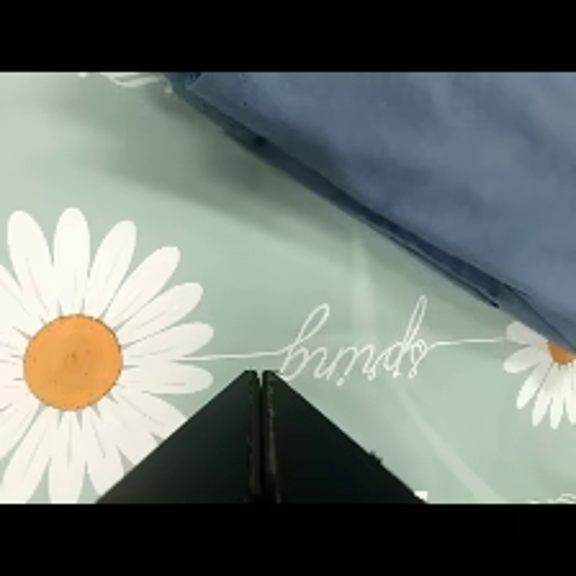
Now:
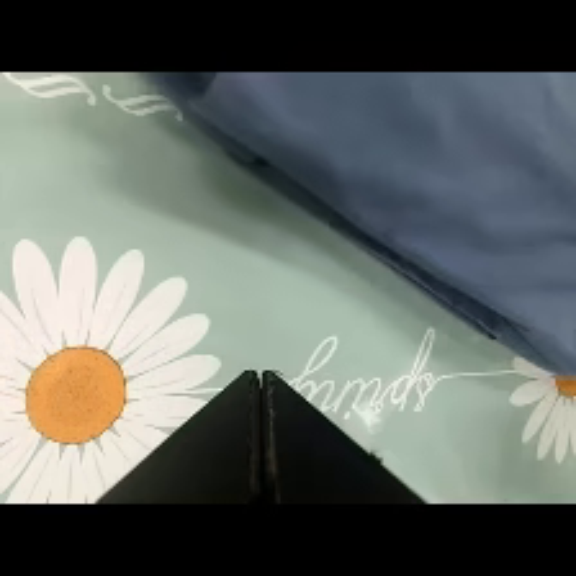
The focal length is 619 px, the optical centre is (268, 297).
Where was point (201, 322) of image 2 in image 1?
[195, 291]
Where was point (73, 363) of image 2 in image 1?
[69, 331]
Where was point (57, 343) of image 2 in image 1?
[53, 312]
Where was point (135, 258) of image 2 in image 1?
[127, 229]
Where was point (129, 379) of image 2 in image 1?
[125, 346]
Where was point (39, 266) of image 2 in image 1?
[33, 236]
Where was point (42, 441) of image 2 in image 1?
[41, 407]
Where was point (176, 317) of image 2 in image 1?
[169, 286]
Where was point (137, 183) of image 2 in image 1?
[127, 155]
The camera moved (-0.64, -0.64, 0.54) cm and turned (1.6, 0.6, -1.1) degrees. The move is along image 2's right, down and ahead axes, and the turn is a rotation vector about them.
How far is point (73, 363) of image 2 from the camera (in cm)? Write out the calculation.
In image 1: (69, 331)
Lens distortion: small
With the camera's turn undone = (69, 331) rotated by (-1.6, -0.6, 1.1) degrees = (61, 345)
Parallax in y = 345 - 363 = -18 px
Pixels from centre = 345 - 297 = 48 px
Depth = (focal length × move down - pixels from centre × move ahead) / parallax = (619 × (-0.64) - 48 × 0.54) / (-18) = (-396.16 - 25.92) / (-18) = -422.08 / (-18) = 23.4 cm
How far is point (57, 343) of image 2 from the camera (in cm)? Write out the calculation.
In image 1: (53, 312)
Lens distortion: small
With the camera's turn undone = (53, 312) rotated by (-1.6, -0.6, 1.1) degrees = (45, 325)
Parallax in y = 325 - 343 = -18 px
Pixels from centre = 325 - 297 = 28 px
Depth = (focal length × move down - pixels from centre × move ahead) / parallax = (619 × (-0.64) - 28 × 0.54) / (-18) = (-396.16 - 15.12) / (-18) = -411.28 / (-18) = 22.8 cm
